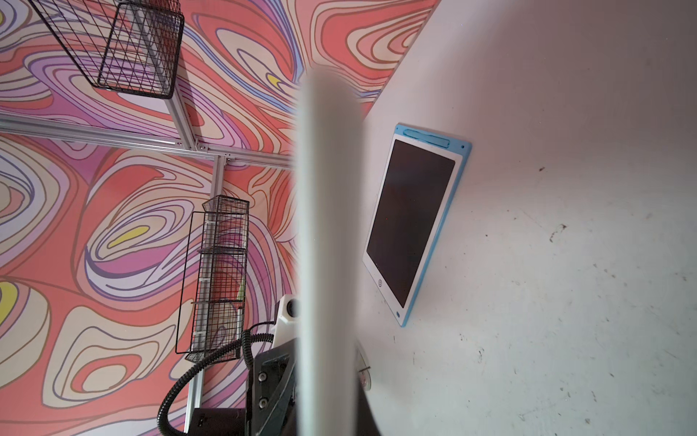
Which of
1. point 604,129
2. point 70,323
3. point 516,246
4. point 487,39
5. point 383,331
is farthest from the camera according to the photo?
point 70,323

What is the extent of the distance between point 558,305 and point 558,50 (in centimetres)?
21.6

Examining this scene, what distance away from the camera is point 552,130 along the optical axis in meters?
0.225

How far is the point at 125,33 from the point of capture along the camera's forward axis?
1.406ft

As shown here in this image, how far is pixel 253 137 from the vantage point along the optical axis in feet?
2.459

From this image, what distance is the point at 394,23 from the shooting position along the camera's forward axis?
1.397 ft

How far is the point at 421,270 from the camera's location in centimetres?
37.6

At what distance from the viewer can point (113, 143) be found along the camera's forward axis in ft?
2.403

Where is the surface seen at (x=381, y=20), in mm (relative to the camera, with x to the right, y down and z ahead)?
(76, -319, 424)

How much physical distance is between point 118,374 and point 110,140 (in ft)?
1.992

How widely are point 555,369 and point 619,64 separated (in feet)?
0.761

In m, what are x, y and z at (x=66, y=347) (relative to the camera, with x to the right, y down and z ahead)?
(-0.668, 0.298, 0.599)

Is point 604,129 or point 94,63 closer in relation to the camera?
point 604,129

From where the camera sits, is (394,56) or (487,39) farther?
(394,56)

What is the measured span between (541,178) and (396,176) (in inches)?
9.94

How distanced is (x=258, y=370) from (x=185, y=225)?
636mm

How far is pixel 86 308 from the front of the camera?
2.063 ft

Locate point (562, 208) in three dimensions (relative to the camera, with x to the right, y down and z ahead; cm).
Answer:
(19.6, -0.7, 21.2)

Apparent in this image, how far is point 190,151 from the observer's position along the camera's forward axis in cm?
77.9

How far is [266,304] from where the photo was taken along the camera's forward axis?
2.461 ft

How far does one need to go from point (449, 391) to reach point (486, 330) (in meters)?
0.102

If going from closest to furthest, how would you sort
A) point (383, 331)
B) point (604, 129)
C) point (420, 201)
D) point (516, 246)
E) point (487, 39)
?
point (604, 129)
point (516, 246)
point (487, 39)
point (420, 201)
point (383, 331)

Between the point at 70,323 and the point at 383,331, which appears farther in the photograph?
the point at 70,323
